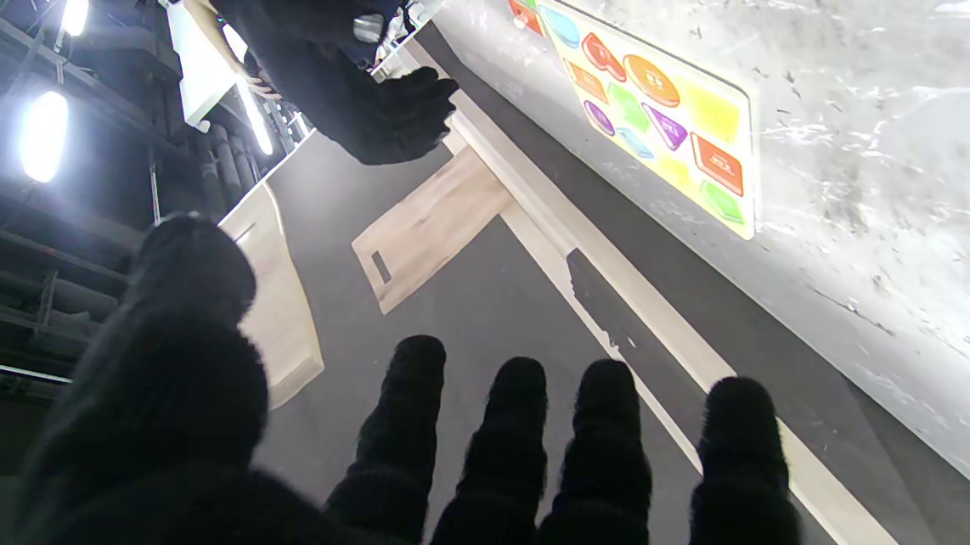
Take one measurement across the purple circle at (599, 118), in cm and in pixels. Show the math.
Actual span ≈ 4.4 cm
Edges: (583, 102), (614, 132)
Span in pixels = sqrt((614 - 583)^2 + (132 - 102)^2) = 43 px
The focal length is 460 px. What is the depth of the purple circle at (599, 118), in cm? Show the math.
Depth = focal length * actual span / span in pixels = 460 * 4.4 / 43 = 47.1 cm
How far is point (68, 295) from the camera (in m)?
2.855
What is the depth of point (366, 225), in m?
0.949
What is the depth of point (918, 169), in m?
0.191
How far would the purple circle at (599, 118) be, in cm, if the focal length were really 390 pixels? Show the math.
Depth = focal length * actual span / span in pixels = 390 * 4.4 / 43 = 39.9 cm
